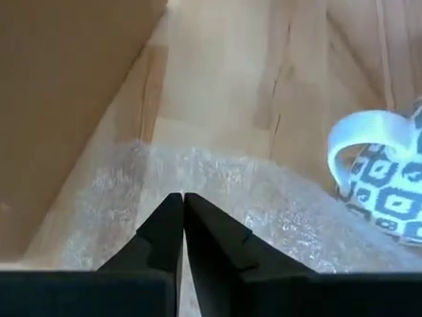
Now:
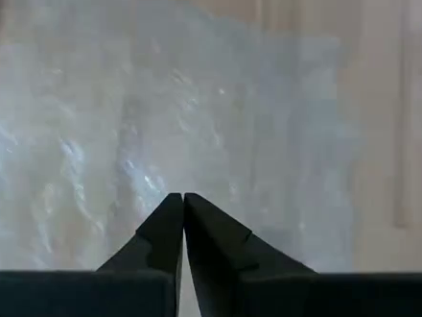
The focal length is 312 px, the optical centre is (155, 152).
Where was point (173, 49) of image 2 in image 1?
[313, 216]
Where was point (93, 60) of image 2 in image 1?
hidden
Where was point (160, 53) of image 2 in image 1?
[300, 221]
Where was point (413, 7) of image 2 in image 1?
out of view
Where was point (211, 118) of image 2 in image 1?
hidden
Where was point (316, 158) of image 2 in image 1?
out of view
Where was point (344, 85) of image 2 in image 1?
out of view
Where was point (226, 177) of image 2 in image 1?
out of view
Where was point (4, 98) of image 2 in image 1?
hidden
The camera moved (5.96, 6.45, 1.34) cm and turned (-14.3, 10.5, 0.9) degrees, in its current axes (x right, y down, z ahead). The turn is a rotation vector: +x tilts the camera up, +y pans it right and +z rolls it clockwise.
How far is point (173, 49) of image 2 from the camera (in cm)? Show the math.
In image 1: (313, 216)
Lens distortion: small
With the camera's turn undone = (313, 216) rotated by (14.3, -10.5, -0.9) degrees = (245, 134)
Disparity in y = 134 - 49 = 85 px
Pixels from centre = 134 - 152 = -18 px
Depth = (focal length * move down - pixels from centre * move ahead) / disparity = (312 * 6.45 - (-18) * 1.34) / 85 = (2012.4 - (-24.12)) / 85 = 2036.52 / 85 = 24.0 cm
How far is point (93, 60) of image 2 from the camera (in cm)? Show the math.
In image 1: hidden, so can't triangulate
Estimated depth ~ 22.9 cm
